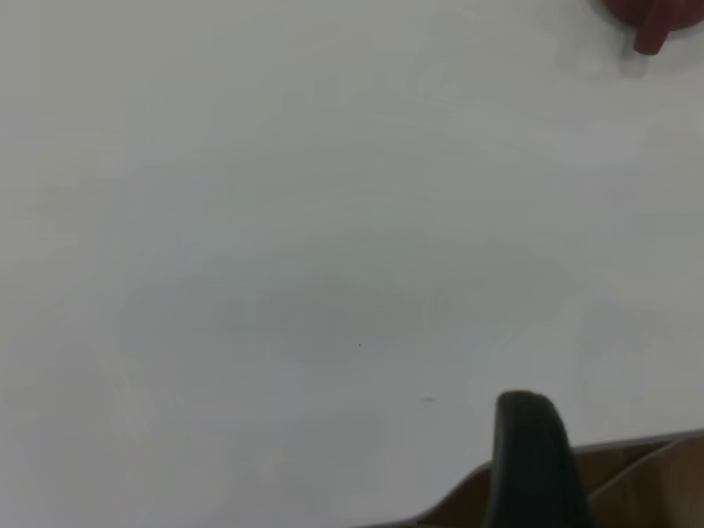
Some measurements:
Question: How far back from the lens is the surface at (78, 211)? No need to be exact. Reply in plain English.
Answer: The camera is 20 in from the surface at (78, 211).

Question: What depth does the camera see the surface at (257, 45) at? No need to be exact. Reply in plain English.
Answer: Approximately 22 in.

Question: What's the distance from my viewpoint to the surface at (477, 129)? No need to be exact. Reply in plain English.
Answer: That's 21 in.

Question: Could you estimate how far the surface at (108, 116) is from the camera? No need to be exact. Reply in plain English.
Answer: The depth is 21 in.

